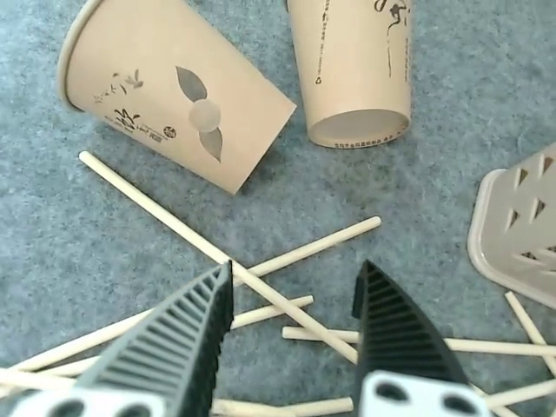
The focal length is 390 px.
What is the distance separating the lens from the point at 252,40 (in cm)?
21.8

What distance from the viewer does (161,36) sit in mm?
143

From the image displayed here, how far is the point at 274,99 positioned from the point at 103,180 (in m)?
0.09

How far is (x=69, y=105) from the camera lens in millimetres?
159

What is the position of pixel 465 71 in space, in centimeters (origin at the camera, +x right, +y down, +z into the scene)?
(11.2, -8.3, 23.3)

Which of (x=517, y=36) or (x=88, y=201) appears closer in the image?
(x=88, y=201)

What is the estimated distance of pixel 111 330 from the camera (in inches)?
6.63

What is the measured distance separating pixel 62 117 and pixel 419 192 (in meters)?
0.18

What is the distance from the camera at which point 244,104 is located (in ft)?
0.50

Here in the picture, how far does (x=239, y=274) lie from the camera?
17.9cm

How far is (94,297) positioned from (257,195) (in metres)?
0.09

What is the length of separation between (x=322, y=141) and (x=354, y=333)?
9.5 cm

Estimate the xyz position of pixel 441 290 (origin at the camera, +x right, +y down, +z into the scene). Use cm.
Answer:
(8.3, 4.0, 19.7)

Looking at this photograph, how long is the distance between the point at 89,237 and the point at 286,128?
0.11 meters

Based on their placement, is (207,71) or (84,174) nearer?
(207,71)

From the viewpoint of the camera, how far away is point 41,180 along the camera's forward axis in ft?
0.60

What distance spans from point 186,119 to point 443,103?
152 mm

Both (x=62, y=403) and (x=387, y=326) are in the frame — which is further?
(x=387, y=326)

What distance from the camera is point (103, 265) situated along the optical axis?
17.8cm

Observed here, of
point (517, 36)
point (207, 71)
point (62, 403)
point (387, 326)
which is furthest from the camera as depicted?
point (517, 36)

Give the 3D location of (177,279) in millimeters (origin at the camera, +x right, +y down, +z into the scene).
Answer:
(-45, 31, 181)

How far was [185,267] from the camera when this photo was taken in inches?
7.18

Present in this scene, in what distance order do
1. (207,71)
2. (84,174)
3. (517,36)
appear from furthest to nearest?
(517,36) → (84,174) → (207,71)
